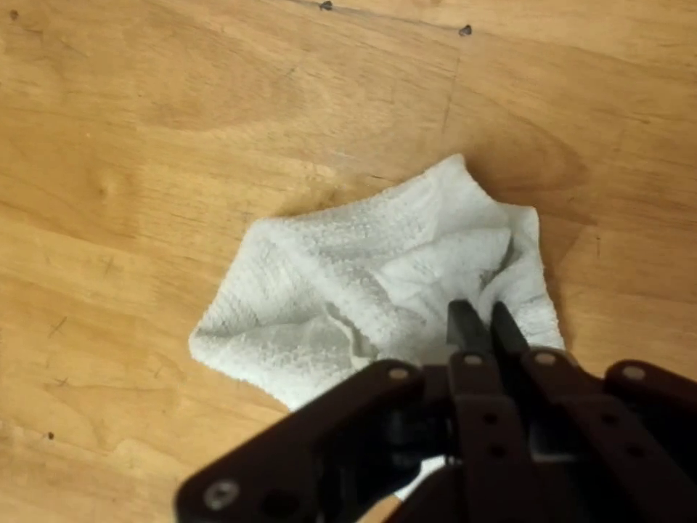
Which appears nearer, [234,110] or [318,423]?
[318,423]

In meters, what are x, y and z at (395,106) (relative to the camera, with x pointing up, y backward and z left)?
(0.076, -0.261, -0.023)

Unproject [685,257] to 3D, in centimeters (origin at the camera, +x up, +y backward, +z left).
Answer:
(0.2, -24.1, -15.8)

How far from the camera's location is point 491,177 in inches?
10.09

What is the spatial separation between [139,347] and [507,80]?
267mm

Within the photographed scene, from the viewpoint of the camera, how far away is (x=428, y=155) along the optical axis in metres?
0.262

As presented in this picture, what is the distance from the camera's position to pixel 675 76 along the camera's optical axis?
22.3 cm

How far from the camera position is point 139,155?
12.14 inches

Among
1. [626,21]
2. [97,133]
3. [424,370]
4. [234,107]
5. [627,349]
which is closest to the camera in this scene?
[424,370]

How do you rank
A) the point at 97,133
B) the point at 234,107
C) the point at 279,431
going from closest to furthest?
the point at 279,431
the point at 234,107
the point at 97,133

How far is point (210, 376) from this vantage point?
1.100 ft

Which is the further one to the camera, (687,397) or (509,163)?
(509,163)

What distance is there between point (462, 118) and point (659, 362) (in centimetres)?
15.7

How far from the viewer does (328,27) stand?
10.24 inches

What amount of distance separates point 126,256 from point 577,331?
10.26 inches

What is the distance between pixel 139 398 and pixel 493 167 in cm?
26.6

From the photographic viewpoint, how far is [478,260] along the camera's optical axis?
17.7cm

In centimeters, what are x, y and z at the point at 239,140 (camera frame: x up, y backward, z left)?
(6.5, -28.9, 5.8)

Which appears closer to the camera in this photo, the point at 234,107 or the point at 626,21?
the point at 626,21

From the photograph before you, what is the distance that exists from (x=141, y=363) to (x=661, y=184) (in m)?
0.313

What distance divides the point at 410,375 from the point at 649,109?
0.188 metres

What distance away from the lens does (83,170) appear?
1.055 feet

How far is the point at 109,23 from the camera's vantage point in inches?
11.51
